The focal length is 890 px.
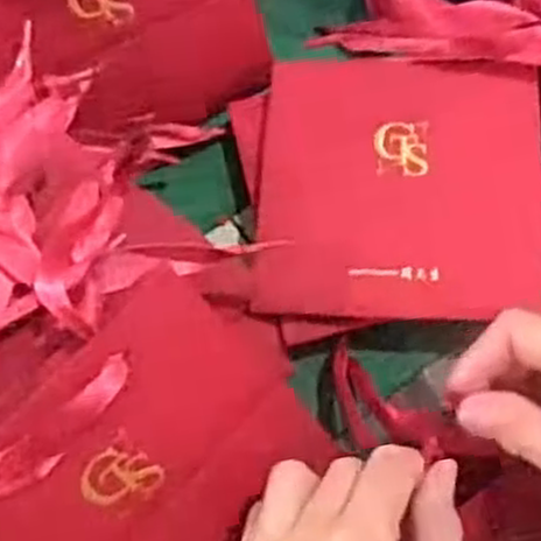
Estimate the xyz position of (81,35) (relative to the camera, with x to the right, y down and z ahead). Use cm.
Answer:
(-9.0, -11.3, 42.7)

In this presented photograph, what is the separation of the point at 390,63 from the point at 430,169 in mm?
70

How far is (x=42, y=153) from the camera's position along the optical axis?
1.348 feet

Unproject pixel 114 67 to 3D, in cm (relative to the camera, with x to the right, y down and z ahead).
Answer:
(-7.6, -10.1, 43.9)

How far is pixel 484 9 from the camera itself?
0.459 metres

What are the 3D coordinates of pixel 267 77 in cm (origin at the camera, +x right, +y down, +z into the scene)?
(-0.1, -10.3, 46.8)

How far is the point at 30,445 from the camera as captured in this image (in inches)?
13.54

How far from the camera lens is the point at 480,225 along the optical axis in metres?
0.416

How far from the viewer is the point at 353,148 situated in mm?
447

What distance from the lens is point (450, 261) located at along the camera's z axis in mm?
415

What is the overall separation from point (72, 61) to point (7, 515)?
20.5 centimetres

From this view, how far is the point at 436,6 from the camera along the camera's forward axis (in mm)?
465

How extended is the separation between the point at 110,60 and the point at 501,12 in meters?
0.206

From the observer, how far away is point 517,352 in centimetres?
34.6

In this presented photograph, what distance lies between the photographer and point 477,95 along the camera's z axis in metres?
0.447

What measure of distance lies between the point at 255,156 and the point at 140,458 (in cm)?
16.6
